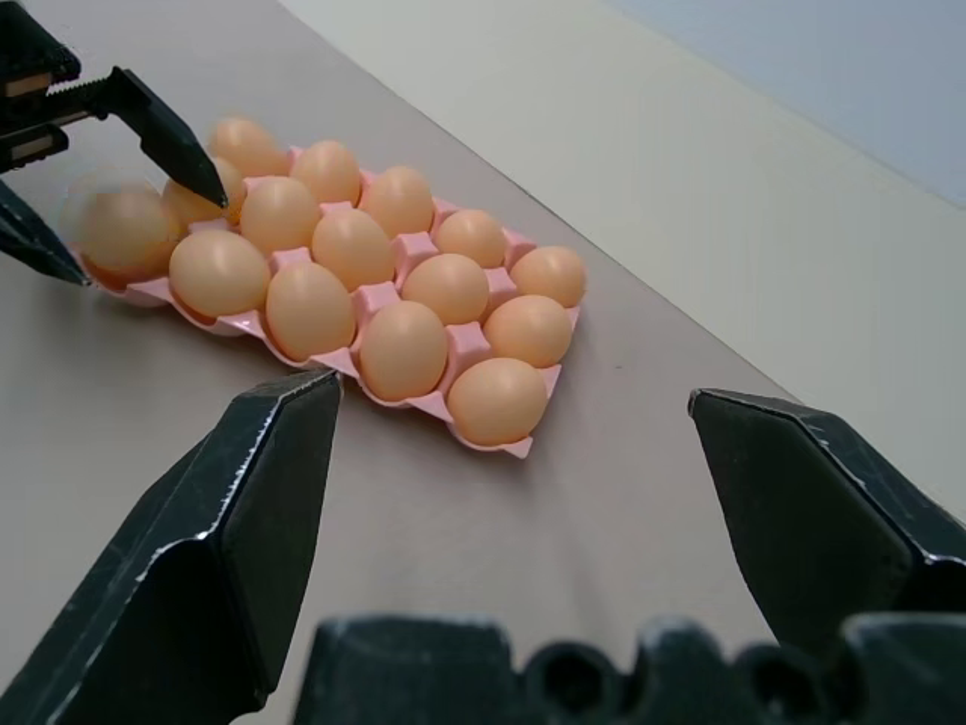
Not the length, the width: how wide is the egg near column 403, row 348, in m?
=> Looks like 0.038 meters.
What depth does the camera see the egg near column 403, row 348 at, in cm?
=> Approximately 25.7 centimeters.
